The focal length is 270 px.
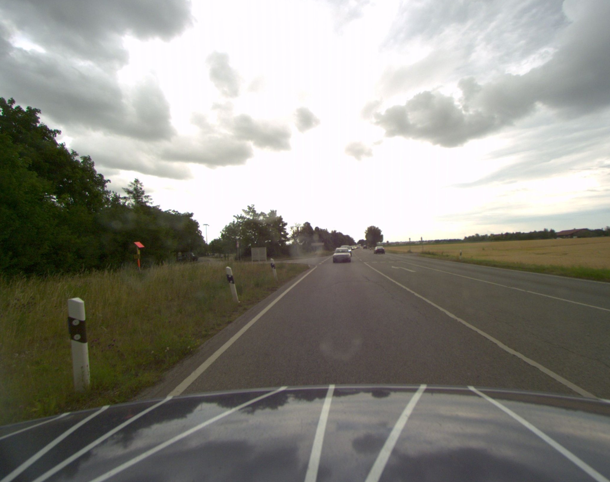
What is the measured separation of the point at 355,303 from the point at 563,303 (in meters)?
5.59

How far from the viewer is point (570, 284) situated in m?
9.41

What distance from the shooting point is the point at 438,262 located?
22.7m

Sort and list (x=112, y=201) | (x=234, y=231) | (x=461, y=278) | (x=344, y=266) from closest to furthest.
(x=461, y=278) → (x=344, y=266) → (x=112, y=201) → (x=234, y=231)

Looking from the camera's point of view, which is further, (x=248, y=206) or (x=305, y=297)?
(x=248, y=206)

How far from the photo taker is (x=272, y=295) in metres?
9.41

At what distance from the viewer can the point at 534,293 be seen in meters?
8.09

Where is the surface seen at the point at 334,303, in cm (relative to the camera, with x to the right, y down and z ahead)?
(91, 181, 766)

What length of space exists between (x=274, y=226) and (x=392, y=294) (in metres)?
41.5

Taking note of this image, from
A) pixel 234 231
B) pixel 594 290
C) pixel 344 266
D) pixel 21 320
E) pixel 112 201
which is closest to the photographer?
pixel 21 320

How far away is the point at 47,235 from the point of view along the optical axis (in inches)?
489

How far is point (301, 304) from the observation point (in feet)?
25.5

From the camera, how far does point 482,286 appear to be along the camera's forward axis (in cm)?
974

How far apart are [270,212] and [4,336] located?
5345 centimetres

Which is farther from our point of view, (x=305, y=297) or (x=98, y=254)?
(x=98, y=254)

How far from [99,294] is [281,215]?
48.6m

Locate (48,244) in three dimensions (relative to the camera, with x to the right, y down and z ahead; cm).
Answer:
(-1073, 16, 1276)

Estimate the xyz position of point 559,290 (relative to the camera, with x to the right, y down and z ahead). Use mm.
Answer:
(8793, 1690, 8334)

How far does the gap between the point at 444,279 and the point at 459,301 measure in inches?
202

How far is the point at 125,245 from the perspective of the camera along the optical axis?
61.3 feet

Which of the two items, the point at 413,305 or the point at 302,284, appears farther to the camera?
the point at 302,284

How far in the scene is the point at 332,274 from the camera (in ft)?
53.1

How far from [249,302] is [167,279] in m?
5.90
